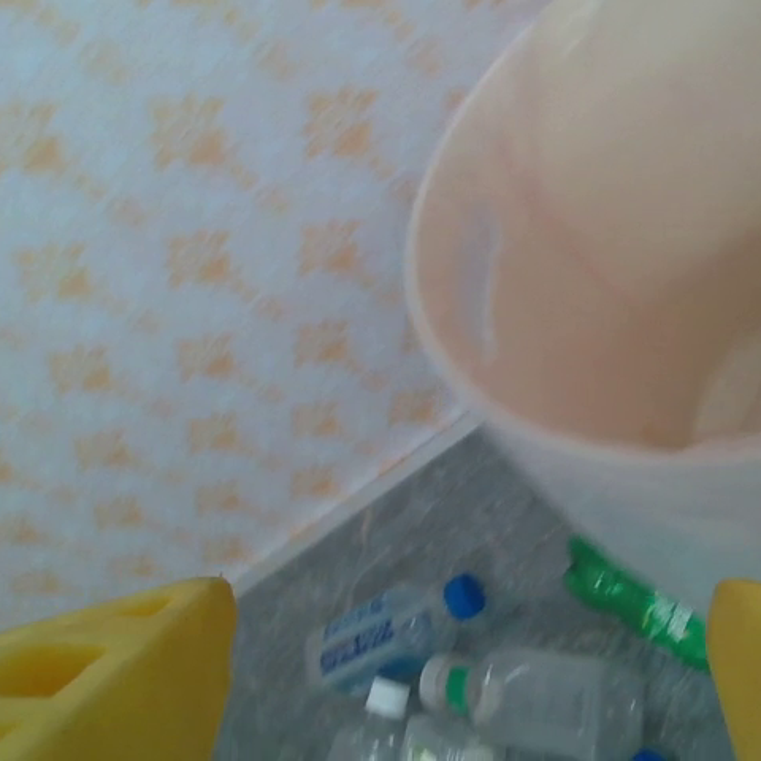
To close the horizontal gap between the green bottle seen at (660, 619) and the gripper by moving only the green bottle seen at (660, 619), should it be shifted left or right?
Left
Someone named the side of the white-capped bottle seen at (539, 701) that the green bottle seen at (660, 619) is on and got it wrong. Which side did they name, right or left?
Left
